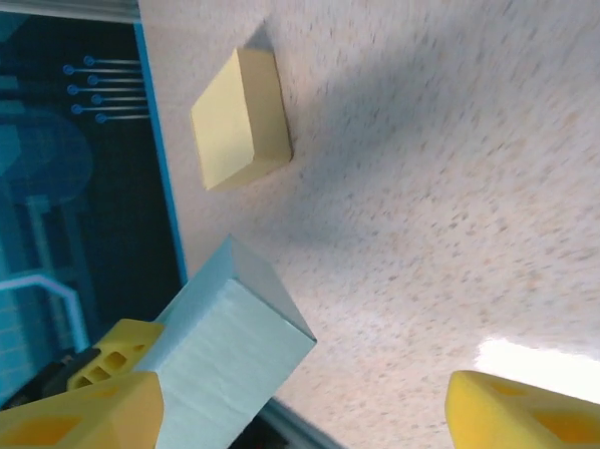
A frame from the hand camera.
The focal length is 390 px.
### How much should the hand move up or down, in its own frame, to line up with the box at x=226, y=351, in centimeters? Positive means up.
-2.6

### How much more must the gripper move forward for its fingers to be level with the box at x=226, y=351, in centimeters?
4.3

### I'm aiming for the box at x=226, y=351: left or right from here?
left

